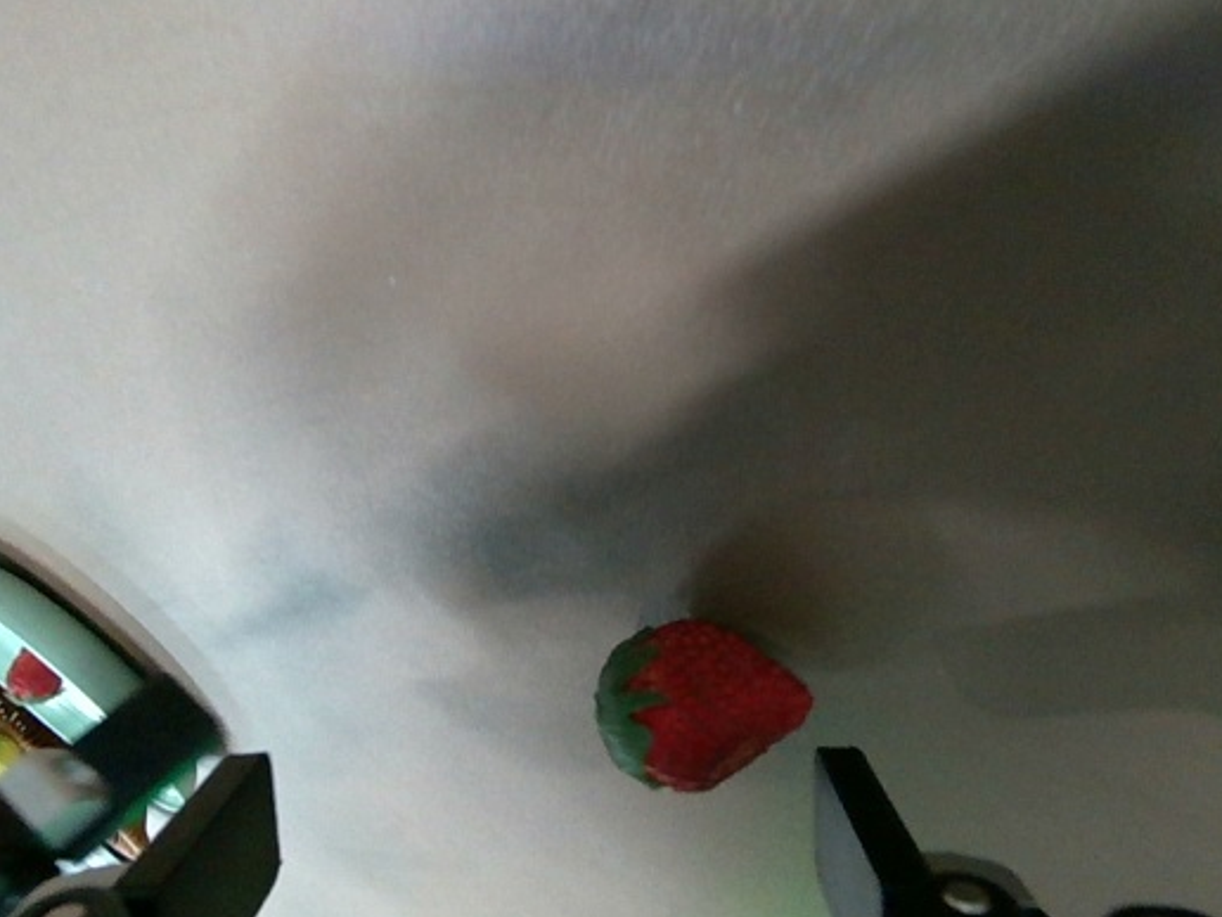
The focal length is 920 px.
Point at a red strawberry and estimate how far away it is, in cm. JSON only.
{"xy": [692, 702], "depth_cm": 16.5}
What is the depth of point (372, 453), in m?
0.212
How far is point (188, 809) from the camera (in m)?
0.128
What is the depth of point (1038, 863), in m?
0.178
